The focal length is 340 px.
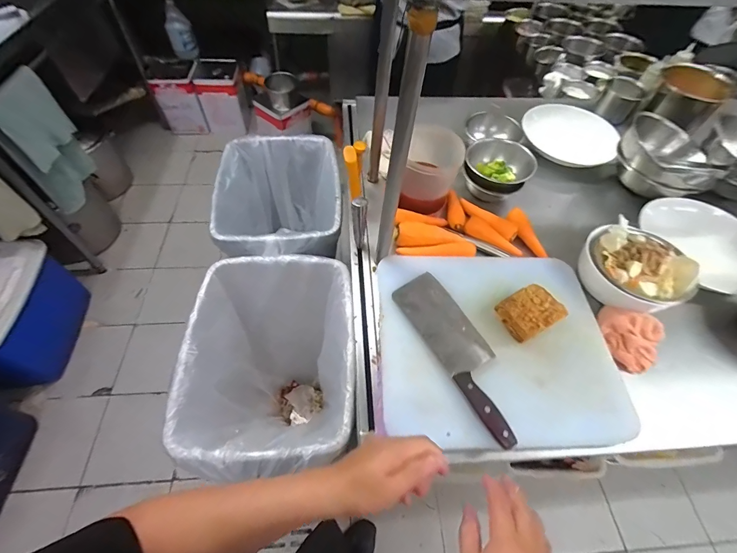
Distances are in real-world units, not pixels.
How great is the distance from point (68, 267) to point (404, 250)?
1.633m

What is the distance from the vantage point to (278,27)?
1.715 m

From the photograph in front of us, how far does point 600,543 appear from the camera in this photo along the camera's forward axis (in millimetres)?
1094

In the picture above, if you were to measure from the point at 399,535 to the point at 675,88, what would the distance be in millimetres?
1555

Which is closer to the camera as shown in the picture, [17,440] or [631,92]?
[631,92]

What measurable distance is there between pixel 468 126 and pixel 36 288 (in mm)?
1532

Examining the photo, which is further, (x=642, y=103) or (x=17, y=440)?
(x=17, y=440)

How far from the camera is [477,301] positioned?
2.015ft

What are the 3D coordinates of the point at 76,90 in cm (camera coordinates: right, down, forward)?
(-129.4, -82.2, 151.3)

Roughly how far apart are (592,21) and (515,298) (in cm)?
154.3

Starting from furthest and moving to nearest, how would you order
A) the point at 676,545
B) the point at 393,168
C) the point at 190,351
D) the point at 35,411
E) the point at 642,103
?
the point at 35,411
the point at 676,545
the point at 642,103
the point at 190,351
the point at 393,168

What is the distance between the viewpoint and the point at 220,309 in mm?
827

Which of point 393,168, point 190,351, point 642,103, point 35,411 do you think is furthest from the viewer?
point 35,411

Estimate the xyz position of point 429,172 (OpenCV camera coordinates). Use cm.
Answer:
(12.5, -21.3, 69.7)

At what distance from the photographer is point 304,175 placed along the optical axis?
1.260 meters

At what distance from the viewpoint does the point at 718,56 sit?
5.906 ft

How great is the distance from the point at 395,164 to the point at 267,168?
834mm

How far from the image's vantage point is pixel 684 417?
24.47 inches

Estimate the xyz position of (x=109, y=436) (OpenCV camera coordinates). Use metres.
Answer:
(-0.952, 0.587, 1.255)

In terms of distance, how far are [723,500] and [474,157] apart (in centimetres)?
142.4

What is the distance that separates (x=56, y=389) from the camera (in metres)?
1.359

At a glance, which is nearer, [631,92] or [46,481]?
[631,92]

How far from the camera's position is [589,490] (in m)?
1.180
